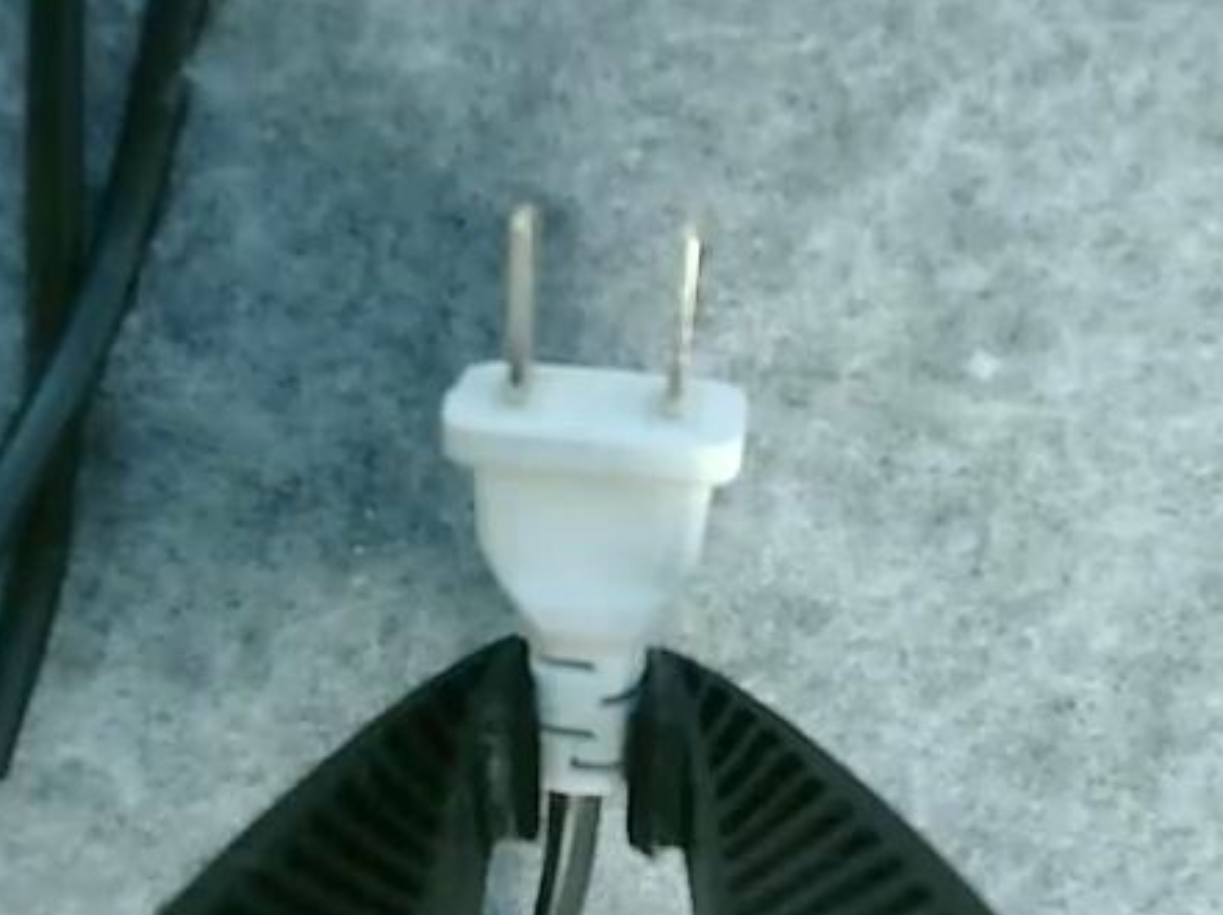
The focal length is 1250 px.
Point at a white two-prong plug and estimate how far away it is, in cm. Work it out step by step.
Location: (600, 467)
Edges: (444, 443), (704, 539)
Size in pixels = √((704 - 444)² + (539 - 443)²) = 277 px
Real size ≈ 2.5 cm
Depth = focal length × real size / size in pixels = 1250 × 2.5 / 277 = 11.3 cm
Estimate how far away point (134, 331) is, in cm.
14.0
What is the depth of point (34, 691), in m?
0.14
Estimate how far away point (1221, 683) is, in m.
0.15
